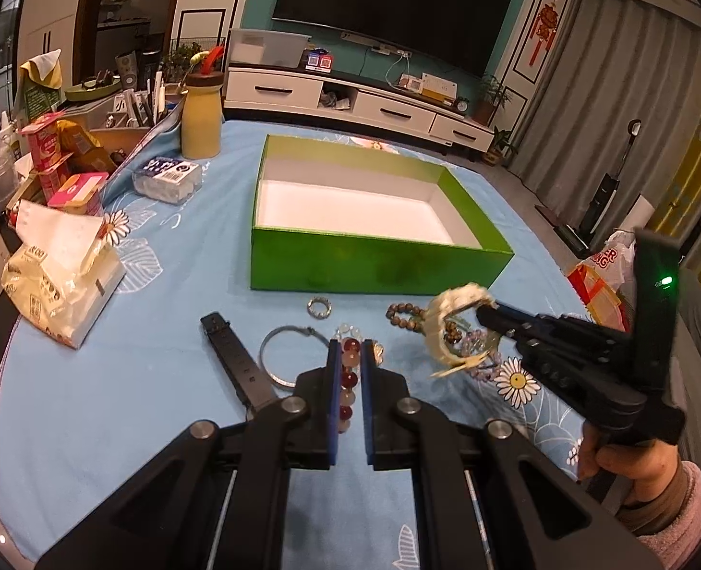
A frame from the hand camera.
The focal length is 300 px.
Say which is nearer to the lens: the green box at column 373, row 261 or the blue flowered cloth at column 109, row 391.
blue flowered cloth
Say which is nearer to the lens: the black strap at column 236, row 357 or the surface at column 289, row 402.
surface at column 289, row 402
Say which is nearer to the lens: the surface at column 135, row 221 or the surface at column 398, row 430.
surface at column 398, row 430
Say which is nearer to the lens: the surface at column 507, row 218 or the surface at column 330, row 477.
surface at column 330, row 477
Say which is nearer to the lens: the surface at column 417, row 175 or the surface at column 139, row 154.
surface at column 139, row 154
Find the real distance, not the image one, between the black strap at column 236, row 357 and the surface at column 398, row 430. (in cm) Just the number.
14.7
